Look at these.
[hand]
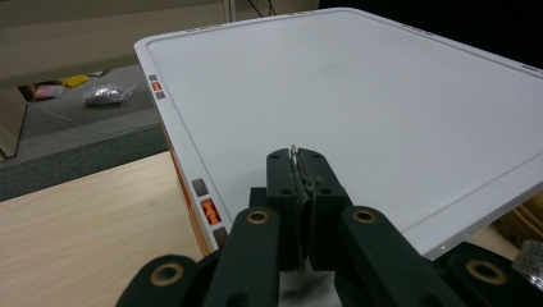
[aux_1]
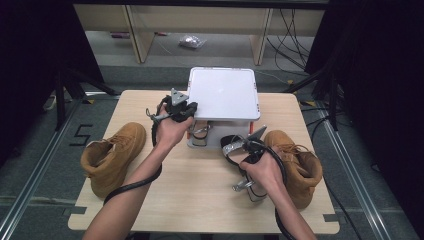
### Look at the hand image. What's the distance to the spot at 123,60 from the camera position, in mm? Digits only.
1349

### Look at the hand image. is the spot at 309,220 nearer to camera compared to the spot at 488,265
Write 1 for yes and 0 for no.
0

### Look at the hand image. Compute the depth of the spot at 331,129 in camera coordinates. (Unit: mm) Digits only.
146

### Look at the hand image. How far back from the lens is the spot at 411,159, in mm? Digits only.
128

